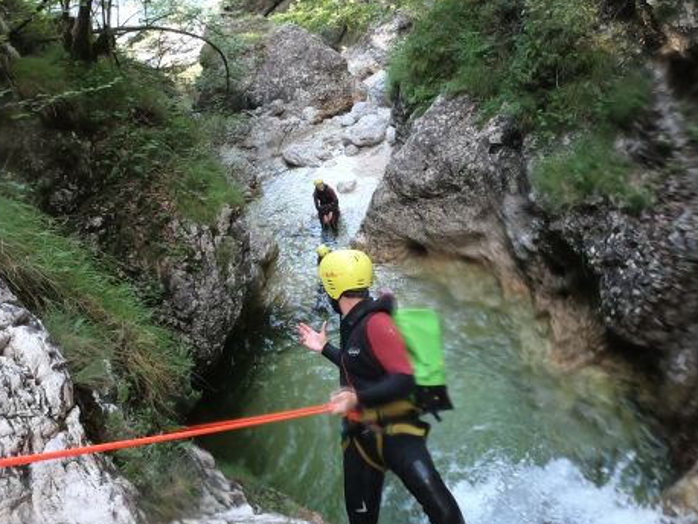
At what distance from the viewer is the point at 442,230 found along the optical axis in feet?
31.3

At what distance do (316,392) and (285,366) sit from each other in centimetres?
65

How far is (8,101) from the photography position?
253 inches

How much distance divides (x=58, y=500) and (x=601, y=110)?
6.59 m

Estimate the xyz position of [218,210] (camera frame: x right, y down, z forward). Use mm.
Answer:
(-1338, -494, 7090)

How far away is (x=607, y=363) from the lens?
6739 millimetres

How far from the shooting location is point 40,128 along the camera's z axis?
21.3ft

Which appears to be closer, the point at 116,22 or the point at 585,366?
the point at 585,366

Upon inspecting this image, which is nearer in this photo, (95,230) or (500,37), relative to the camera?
(95,230)

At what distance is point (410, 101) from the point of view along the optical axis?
37.1 feet

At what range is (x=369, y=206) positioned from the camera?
1107 centimetres

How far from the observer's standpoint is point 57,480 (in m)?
2.90

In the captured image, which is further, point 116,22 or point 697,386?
point 116,22

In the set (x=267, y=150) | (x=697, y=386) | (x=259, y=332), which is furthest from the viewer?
(x=267, y=150)

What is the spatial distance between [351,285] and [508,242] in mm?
5137

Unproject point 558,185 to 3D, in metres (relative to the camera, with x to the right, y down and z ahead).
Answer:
(2.27, -0.80, 7.41)

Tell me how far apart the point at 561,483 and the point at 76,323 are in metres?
4.14

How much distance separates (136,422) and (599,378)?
4.63m

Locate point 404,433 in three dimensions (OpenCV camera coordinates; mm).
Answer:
(312, 964, 3664)

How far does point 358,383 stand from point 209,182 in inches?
164

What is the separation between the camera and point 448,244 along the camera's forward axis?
9.53 m

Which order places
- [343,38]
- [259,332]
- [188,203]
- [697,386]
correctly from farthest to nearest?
1. [343,38]
2. [259,332]
3. [188,203]
4. [697,386]

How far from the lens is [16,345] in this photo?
3.31m
